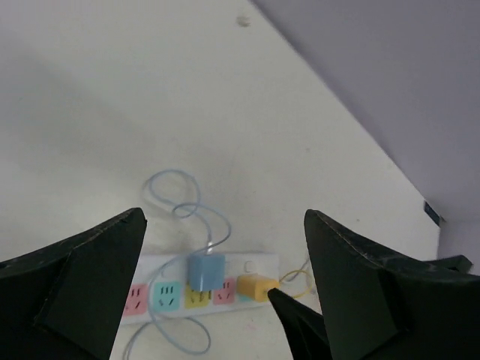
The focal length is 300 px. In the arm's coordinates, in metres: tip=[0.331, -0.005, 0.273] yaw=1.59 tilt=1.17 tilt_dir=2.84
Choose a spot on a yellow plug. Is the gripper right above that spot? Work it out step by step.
Yellow plug: at (253, 285)
Spot straight below the gripper: (103, 227)
Offset right in the picture: about 0.178 m
Offset up in the picture: about -0.074 m
Picture right, in the arm's axes = (cos(yaw), sin(yaw)) = (cos(1.59), sin(1.59)) = (-0.019, 1.000)
Picture up, in the arm's axes = (-sin(yaw), cos(yaw)) = (-1.000, -0.019)
Move = offset right * picture right + offset up * picture up = 0.178 * (-0.019, 1.000) + (-0.074) * (-1.000, -0.019) = (0.071, 0.179) m
Goal = tip + move = (0.331, -0.005) + (0.071, 0.179) = (0.402, 0.174) m
Distance to move = sqrt(0.071^2 + 0.179^2) = 0.193 m
Lined up (within 0.02 m)? 0.193 >= 0.02, so no
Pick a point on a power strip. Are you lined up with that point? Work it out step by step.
Power strip: at (174, 299)
Spot straight below the gripper: (103, 227)
Offset right in the picture: about 0.083 m
Offset up in the picture: about -0.089 m
Picture right, in the arm's axes = (cos(yaw), sin(yaw)) = (cos(1.59), sin(1.59)) = (-0.019, 1.000)
Picture up, in the arm's axes = (-sin(yaw), cos(yaw)) = (-1.000, -0.019)
Move = offset right * picture right + offset up * picture up = 0.083 * (-0.019, 1.000) + (-0.089) * (-1.000, -0.019) = (0.087, 0.085) m
Goal = tip + move = (0.331, -0.005) + (0.087, 0.085) = (0.418, 0.080) m
Distance to move = sqrt(0.087^2 + 0.085^2) = 0.122 m
Lined up (within 0.02 m)? 0.122 >= 0.02, so no
